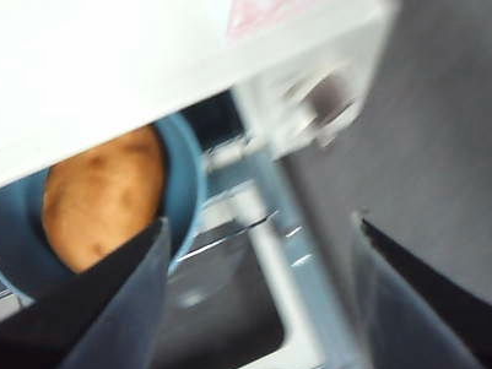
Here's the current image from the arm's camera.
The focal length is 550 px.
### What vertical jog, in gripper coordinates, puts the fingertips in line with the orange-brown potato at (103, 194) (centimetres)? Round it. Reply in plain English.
Go 6 cm down.

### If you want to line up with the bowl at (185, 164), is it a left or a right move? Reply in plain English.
Left, no doubt.

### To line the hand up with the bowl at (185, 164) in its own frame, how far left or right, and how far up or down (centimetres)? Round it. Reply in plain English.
Go 4 cm left and 5 cm down.

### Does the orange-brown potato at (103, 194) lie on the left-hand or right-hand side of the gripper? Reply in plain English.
left

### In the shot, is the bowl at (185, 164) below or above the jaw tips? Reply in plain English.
The bowl at (185, 164) appears above the jaw tips in the shot.

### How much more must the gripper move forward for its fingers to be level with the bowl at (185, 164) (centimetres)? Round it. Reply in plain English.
14 cm from the fingertips.

